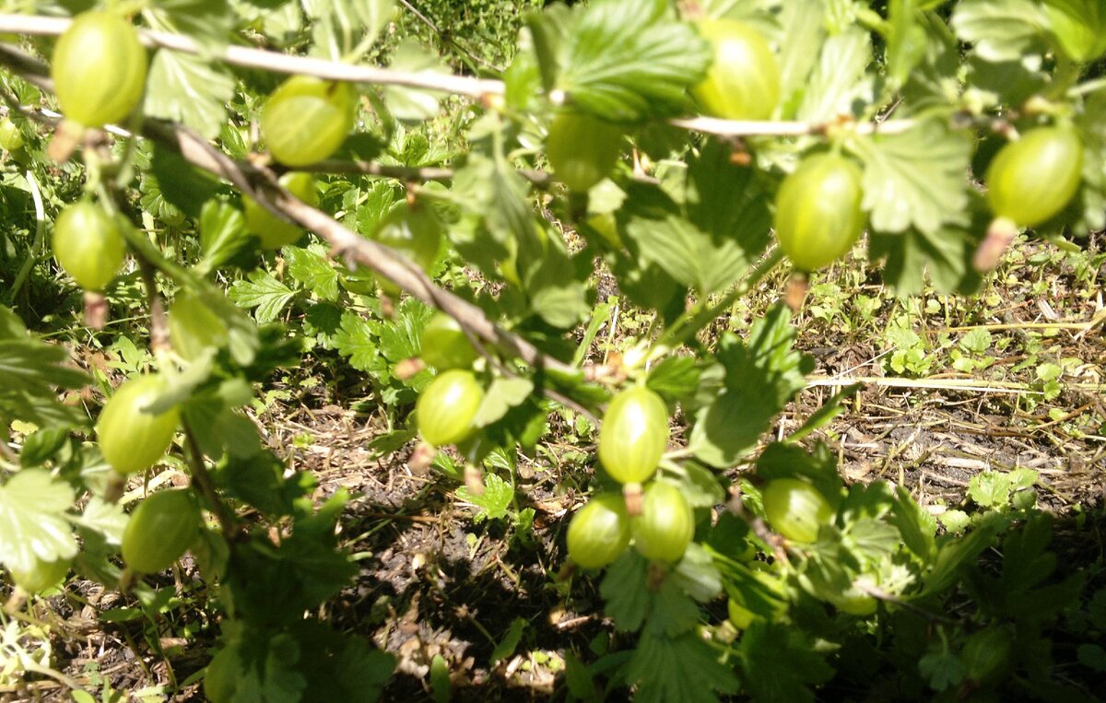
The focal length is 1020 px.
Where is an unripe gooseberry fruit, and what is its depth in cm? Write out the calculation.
Pixel: (818, 211)
Edges: (803, 270), (834, 155)
Size in the image = √((834 - 803)² + (270 - 155)²) = 119 px
Physical size ≈ 1.8 cm
Depth = focal length × physical size / size in the image = 1020 × 1.8 / 119 = 15.4 cm
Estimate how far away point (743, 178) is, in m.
0.178
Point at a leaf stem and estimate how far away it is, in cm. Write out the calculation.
Pixel: (719, 308)
Edges: (654, 348), (782, 254)
Size in the image = √((782 - 654)² + (348 - 254)²) = 159 px
Physical size ≈ 2.9 cm
Depth = focal length × physical size / size in the image = 1020 × 2.9 / 159 = 18.6 cm
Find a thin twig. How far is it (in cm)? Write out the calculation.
Pixel: (208, 486)
Edges: (181, 420), (233, 542)
Size in the image = √((233 - 181)² + (542 - 420)²) = 133 px
Physical size ≈ 2.6 cm
Depth = focal length × physical size / size in the image = 1020 × 2.6 / 133 = 19.9 cm
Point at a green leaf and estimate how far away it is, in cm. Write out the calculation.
Pixel: (750, 389)
Edges: (708, 463), (790, 315)
Size in the image = √((790 - 708)² + (463 - 315)²) = 169 px
Physical size ≈ 3.4 cm
Depth = focal length × physical size / size in the image = 1020 × 3.4 / 169 = 20.5 cm
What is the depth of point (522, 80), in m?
0.158
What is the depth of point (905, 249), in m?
0.166
